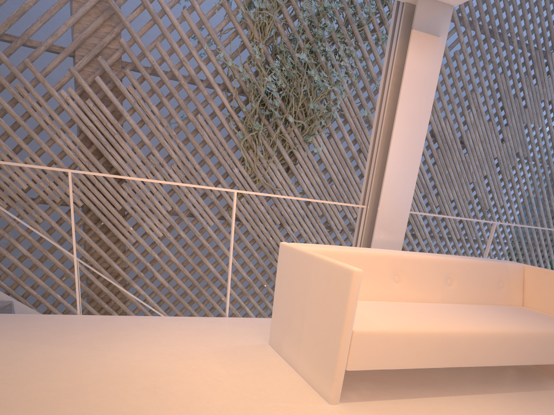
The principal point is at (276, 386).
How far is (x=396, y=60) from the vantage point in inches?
65.1

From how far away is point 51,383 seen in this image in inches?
43.0

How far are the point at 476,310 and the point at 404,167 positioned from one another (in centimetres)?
70

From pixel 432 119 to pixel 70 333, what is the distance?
3386 mm

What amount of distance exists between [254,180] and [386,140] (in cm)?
154

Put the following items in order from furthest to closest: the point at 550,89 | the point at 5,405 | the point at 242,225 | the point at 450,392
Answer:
the point at 550,89 > the point at 242,225 > the point at 450,392 > the point at 5,405

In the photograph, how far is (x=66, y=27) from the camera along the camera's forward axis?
237 cm

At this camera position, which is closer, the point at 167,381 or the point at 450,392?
the point at 167,381

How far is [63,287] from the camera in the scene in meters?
2.81

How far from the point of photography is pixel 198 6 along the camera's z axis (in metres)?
2.54

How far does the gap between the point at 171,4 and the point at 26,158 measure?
1201mm

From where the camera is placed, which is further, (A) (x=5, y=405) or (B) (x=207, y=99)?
(B) (x=207, y=99)

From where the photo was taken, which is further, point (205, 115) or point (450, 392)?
point (205, 115)

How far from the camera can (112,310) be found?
3.00 m

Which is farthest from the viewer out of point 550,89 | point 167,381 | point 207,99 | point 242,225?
point 550,89

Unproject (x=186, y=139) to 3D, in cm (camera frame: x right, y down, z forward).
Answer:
(-57, -157, 284)

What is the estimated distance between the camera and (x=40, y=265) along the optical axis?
8.86 feet

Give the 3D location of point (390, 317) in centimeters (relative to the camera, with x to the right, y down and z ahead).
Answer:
(31, -19, 122)

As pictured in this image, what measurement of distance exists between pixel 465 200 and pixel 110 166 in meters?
2.98

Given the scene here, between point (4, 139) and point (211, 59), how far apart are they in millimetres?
1281

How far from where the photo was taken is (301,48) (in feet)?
9.42

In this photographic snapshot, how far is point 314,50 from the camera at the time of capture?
2.89m

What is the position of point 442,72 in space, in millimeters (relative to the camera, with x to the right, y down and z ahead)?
(1257, -2387, 3384)
